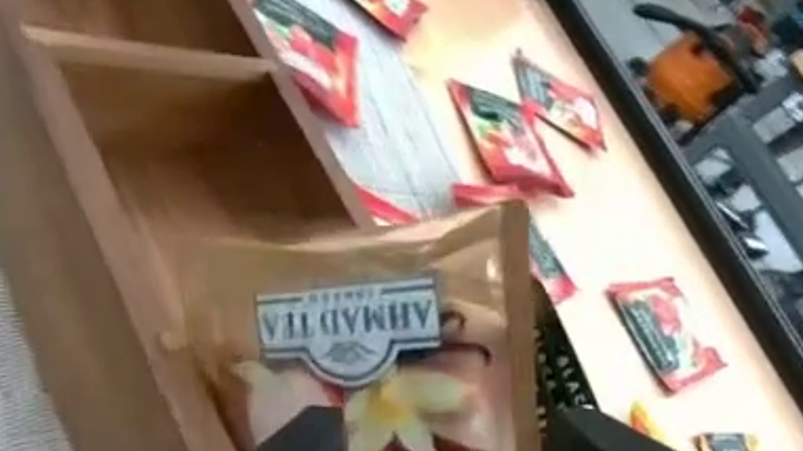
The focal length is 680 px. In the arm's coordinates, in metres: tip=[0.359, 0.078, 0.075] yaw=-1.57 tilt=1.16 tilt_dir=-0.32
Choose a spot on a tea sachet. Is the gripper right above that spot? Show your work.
Tea sachet: at (378, 418)
Going straight down, the gripper lands at: (423, 435)
Gap right in the picture ~ -0.005 m
Gap up in the picture ~ 0.004 m
Picture right, in the arm's axes = (cos(yaw), sin(yaw)) = (cos(-1.57), sin(-1.57)) = (0.001, -1.000)
Picture up, in the arm's axes = (-sin(yaw), cos(yaw)) = (1.000, 0.001)
Move = gap right * picture right + gap up * picture up = -0.005 * (0.001, -1.000) + 0.004 * (1.000, 0.001) = (0.004, 0.005) m
Goal = tip + move = (0.359, 0.078) + (0.004, 0.005) = (0.363, 0.083) m
Distance to move = sqrt(0.004**2 + 0.005**2) = 0.006 m
Lined up (within 0.02 m)? 0.006 < 0.02, so yes
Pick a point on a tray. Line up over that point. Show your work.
Tray: at (104, 197)
Going straight down, the gripper lands at: (423, 435)
Gap right in the picture ~ -0.057 m
Gap up in the picture ~ 0.047 m
Picture right, in the arm's axes = (cos(yaw), sin(yaw)) = (cos(-1.57), sin(-1.57)) = (0.001, -1.000)
Picture up, in the arm's axes = (-sin(yaw), cos(yaw)) = (1.000, 0.001)
Move = gap right * picture right + gap up * picture up = -0.057 * (0.001, -1.000) + 0.047 * (1.000, 0.001) = (0.047, 0.057) m
Goal = tip + move = (0.359, 0.078) + (0.047, 0.057) = (0.406, 0.135) m
Distance to move = sqrt(0.047**2 + 0.057**2) = 0.074 m
Lined up before moving (within 0.02 m)? 0.074 >= 0.02, so no
